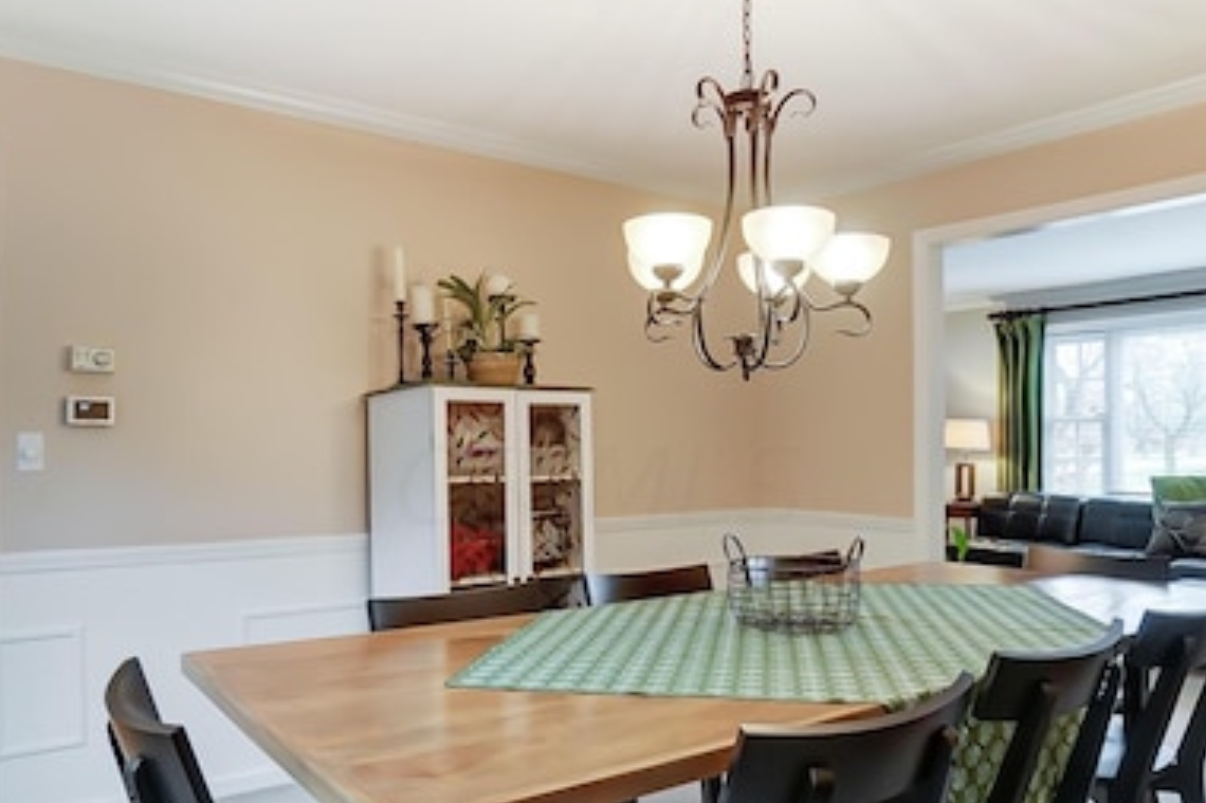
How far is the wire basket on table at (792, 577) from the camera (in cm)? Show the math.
Opposite edges: (726, 580), (860, 584)
Real span ≈ 27.9 cm
Apparent span = sqrt((860 - 726)^2 + (584 - 580)^2) = 134 px
Focal length ≈ 970 px
Depth = focal length * real span / apparent span = 970 * 27.9 / 134 = 202.0 cm
